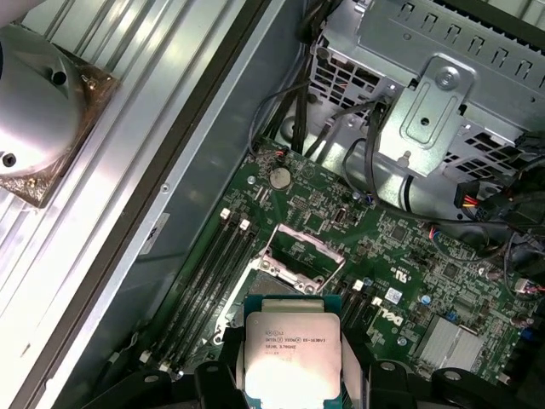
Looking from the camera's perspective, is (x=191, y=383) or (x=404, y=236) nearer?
(x=191, y=383)

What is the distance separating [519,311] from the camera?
30.6cm

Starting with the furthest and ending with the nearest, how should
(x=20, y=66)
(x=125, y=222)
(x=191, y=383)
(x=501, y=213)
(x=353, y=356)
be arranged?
(x=20, y=66) → (x=501, y=213) → (x=125, y=222) → (x=353, y=356) → (x=191, y=383)

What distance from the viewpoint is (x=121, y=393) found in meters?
0.092

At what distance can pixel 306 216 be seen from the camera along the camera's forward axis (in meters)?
0.320

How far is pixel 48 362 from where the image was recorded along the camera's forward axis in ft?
0.553

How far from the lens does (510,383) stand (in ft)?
0.983

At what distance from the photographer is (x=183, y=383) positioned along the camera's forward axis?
4.04 inches

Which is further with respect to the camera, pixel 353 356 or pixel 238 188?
pixel 238 188

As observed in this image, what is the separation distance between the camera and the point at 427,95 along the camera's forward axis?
0.242 metres

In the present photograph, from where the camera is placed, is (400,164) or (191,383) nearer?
(191,383)

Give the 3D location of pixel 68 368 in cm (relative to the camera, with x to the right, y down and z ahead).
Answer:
(-10.4, 8.1, 16.9)

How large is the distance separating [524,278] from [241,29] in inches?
12.68

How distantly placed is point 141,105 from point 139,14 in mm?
104

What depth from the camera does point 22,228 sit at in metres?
0.352

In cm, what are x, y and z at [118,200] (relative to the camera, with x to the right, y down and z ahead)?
(-16.1, -0.8, 35.1)

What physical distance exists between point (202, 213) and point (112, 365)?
146 mm

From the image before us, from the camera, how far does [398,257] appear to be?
314 mm

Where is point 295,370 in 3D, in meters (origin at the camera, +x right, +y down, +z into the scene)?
(0.010, 0.070, 0.145)

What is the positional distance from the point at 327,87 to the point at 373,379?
267 millimetres

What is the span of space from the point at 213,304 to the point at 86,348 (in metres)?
0.147

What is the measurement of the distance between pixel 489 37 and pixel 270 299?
24.8cm

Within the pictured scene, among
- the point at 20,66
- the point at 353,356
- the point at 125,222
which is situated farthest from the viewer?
the point at 20,66
